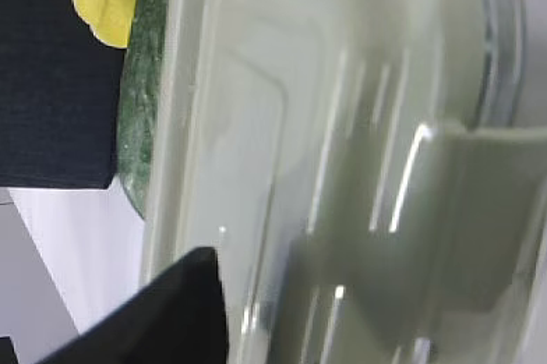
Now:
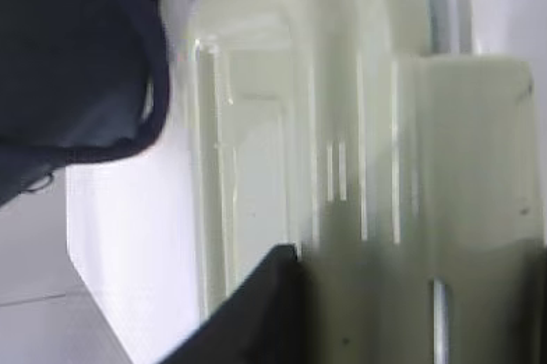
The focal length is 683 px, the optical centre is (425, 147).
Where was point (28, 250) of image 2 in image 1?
out of view
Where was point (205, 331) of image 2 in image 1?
on the gripper
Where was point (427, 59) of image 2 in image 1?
moved
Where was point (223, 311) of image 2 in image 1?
on the gripper
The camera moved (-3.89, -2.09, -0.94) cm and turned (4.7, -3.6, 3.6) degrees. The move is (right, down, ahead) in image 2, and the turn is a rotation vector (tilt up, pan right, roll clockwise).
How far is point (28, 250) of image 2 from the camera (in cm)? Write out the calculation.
In image 1: out of view, so can't triangulate
Estimated depth ≈ 119.6 cm
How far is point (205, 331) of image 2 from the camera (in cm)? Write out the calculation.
In image 1: it moves with the camera, so can't triangulate
Estimated depth ≈ 8.8 cm
